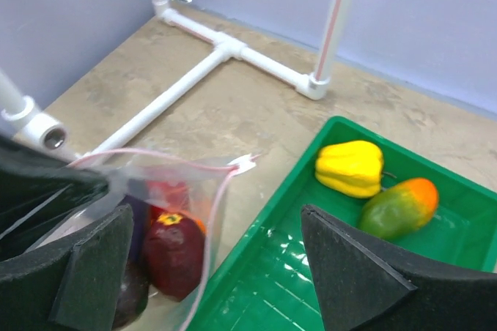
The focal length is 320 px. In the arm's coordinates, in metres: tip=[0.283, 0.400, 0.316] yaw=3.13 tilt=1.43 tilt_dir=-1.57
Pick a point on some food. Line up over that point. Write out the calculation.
Food: pixel (397, 212)
Going straight down, the gripper lands at: (234, 319)
Gap right in the picture: about 0.206 m
Gap up in the picture: about 0.109 m
Picture right, in the arm's axes = (cos(yaw), sin(yaw)) = (cos(3.13), sin(3.13)) = (-1.000, 0.012)
Picture up, in the arm's axes = (-sin(yaw), cos(yaw)) = (-0.012, -1.000)
Move = gap right * picture right + gap up * picture up = 0.206 * (-1.000, 0.012) + 0.109 * (-0.012, -1.000) = (-0.207, -0.107) m
New position = tip + move = (0.283, 0.400) + (-0.207, -0.107) = (0.076, 0.293) m
Distance to move = sqrt((-0.207)^2 + (-0.107)^2) = 0.233 m
Lined up before the move (within 0.02 m)? 0.233 >= 0.02, so no
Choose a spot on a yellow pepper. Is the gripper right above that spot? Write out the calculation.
Yellow pepper: pixel (350, 160)
Going straight down, the gripper lands at: (234, 319)
Gap right in the picture: about 0.160 m
Gap up in the picture: about 0.178 m
Picture right, in the arm's axes = (cos(yaw), sin(yaw)) = (cos(3.13), sin(3.13)) = (-1.000, 0.012)
Picture up, in the arm's axes = (-sin(yaw), cos(yaw)) = (-0.012, -1.000)
Move = gap right * picture right + gap up * picture up = 0.160 * (-1.000, 0.012) + 0.178 * (-0.012, -1.000) = (-0.162, -0.176) m
New position = tip + move = (0.283, 0.400) + (-0.162, -0.176) = (0.121, 0.224) m
Distance to move = sqrt((-0.162)^2 + (-0.176)^2) = 0.239 m
Lined up (within 0.02 m)? 0.239 >= 0.02, so no
